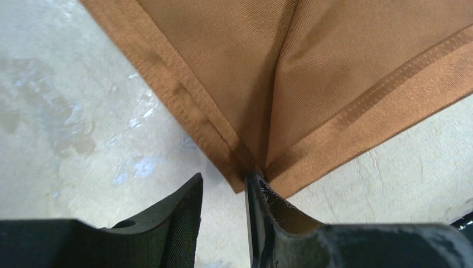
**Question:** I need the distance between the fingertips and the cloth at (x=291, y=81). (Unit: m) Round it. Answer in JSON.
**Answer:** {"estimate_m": 0.07}

